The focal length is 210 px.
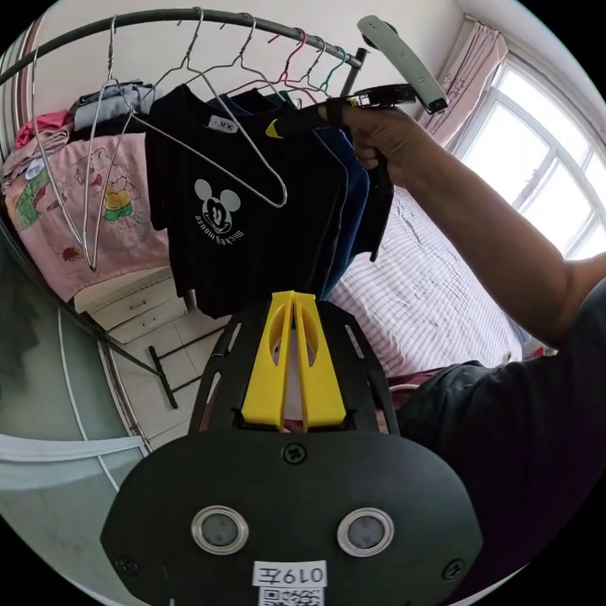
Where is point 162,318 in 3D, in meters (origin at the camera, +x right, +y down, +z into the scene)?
(-0.979, 0.116, 1.247)

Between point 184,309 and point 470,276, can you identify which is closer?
point 184,309

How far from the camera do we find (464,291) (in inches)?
60.53

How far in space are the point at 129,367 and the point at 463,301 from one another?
2.587 meters

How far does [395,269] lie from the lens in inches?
53.04

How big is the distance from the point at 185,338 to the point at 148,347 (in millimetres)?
294

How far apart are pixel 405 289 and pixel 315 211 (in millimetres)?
1130

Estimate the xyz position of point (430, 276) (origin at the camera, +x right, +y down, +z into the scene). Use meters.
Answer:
(1.003, -0.198, 1.460)

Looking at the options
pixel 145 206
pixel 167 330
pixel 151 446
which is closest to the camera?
pixel 145 206

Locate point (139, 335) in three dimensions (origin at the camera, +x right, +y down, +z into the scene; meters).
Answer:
(-1.162, 0.245, 1.193)

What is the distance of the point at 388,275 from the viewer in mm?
1281

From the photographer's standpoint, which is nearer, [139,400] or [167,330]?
[139,400]

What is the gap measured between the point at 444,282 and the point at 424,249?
14.51 inches

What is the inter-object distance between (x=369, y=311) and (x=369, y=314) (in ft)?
0.074

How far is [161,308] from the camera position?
3.814 feet

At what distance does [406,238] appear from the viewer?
1657mm

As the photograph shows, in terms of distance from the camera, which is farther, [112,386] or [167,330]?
[167,330]

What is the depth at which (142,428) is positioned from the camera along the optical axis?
2.996ft

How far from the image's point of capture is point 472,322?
1.342m

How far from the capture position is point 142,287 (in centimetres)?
92.3

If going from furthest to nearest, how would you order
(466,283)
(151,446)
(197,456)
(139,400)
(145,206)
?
(466,283) > (139,400) > (151,446) > (145,206) > (197,456)

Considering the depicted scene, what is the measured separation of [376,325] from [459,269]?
1.441m

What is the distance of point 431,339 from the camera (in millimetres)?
1095
